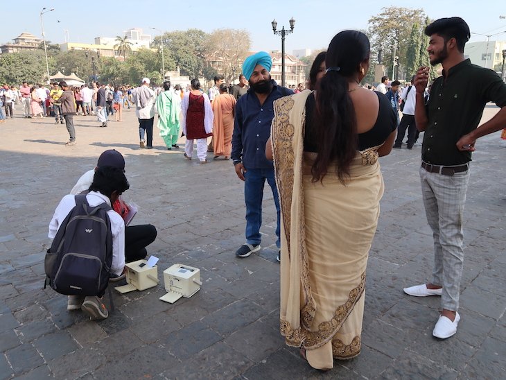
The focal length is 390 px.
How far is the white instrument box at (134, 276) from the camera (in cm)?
308.2
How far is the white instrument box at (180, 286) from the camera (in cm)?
297.9
